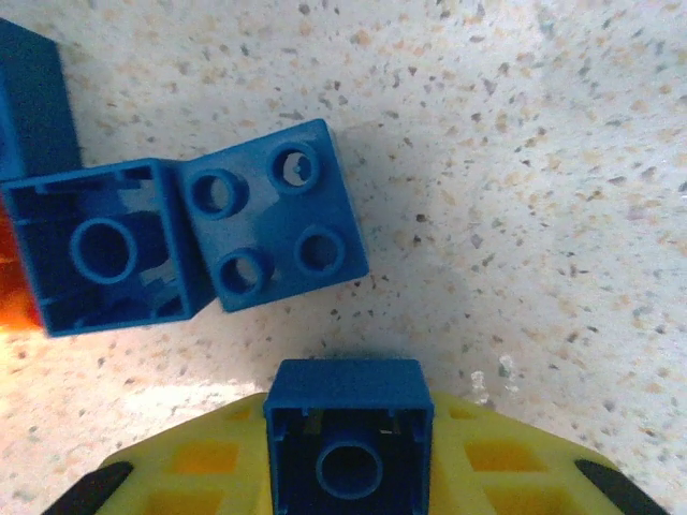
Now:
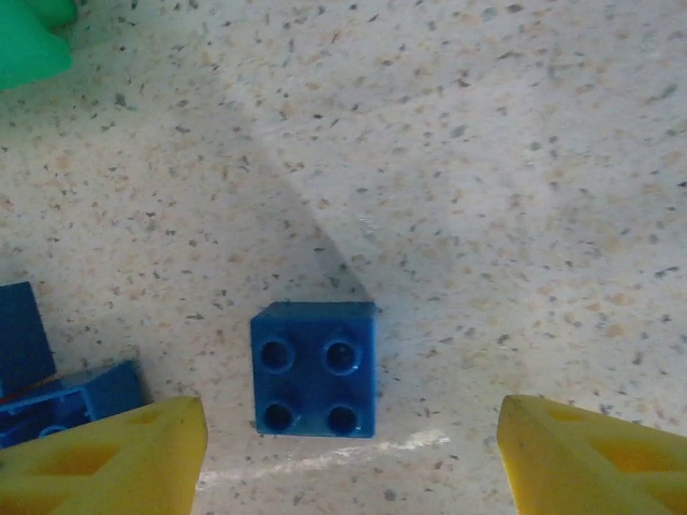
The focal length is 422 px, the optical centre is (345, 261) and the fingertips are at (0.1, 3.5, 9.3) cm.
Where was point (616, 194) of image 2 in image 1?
out of view
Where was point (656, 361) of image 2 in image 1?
out of view
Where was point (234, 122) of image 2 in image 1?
out of view
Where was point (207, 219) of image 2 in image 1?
out of view
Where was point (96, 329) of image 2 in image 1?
[148, 121]
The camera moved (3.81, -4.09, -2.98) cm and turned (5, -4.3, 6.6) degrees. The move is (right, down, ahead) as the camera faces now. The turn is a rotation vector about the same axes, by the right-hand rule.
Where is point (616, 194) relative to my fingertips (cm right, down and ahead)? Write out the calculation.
Same point in image 1: out of view, so can't triangulate
Depth by eye ≈ 11.1 cm
Right of the camera = (x - centre x) * depth / focal length = (616 - 345) * 11.1 / 422 = 7.1 cm
Down from the camera = (y - centre y) * depth / focal length = (194 - 261) * 11.1 / 422 = -1.8 cm
Offset = (right, down, depth) - fingertips = (7.1, -1.8, 11.1) - (0.1, 3.5, 9.3) = (7.0, -5.3, 1.8) cm
Between the fingers? no
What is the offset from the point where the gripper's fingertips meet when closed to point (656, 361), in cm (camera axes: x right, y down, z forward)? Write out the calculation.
Same point in image 1: out of view, so can't triangulate
Depth by eye ≈ 11.5 cm
Right of the camera = (x - centre x) * depth / focal length = (656 - 345) * 11.5 / 422 = 8.5 cm
Down from the camera = (y - centre y) * depth / focal length = (361 - 261) * 11.5 / 422 = 2.7 cm
Offset = (right, down, depth) - fingertips = (8.5, 2.7, 11.5) - (0.1, 3.5, 9.3) = (8.4, -0.8, 2.2) cm
Between the fingers? no
